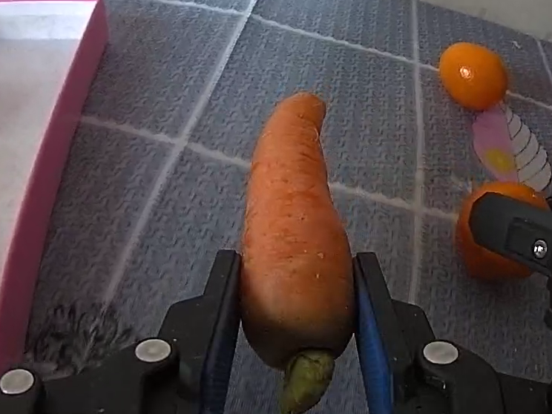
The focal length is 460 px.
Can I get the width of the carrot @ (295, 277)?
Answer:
approximately 2.6 cm
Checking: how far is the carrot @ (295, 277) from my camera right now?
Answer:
approximately 10.1 cm
